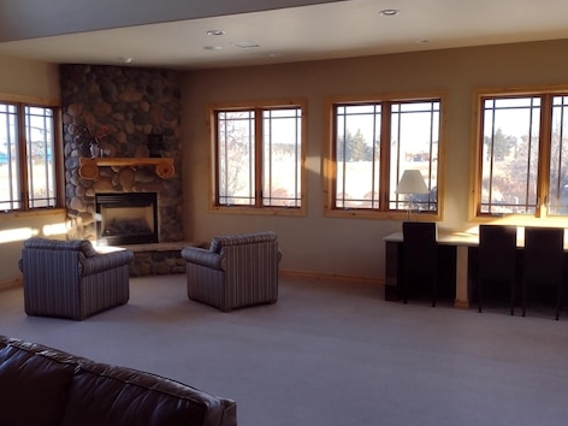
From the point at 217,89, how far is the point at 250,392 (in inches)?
211

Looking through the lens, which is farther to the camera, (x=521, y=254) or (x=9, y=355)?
(x=521, y=254)

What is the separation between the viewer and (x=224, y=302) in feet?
18.9

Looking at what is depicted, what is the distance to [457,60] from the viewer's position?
21.9 ft

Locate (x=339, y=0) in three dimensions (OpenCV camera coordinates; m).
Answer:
(0.46, -1.76, 4.54)

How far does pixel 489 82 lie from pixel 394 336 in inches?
134

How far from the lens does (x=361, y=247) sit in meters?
7.32

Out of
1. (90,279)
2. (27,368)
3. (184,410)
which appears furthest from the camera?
(90,279)

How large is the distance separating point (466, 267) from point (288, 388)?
2994 mm

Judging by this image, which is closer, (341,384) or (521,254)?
(341,384)

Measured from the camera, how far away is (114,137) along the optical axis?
25.4 feet

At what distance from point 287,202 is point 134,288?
7.95 ft

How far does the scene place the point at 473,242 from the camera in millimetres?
5960

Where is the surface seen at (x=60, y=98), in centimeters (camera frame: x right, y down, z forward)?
(-310, -159, 760)

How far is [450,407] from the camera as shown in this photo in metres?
3.55

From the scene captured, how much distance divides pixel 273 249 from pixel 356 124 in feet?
7.72

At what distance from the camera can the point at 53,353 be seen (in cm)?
213

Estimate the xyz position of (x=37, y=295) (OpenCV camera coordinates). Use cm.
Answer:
(-251, 84, 559)

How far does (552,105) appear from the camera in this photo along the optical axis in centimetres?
637

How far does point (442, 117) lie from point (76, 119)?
488cm

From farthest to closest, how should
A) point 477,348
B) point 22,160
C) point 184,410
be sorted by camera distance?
1. point 22,160
2. point 477,348
3. point 184,410

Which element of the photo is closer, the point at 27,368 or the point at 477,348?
the point at 27,368

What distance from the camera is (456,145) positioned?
6.77 metres
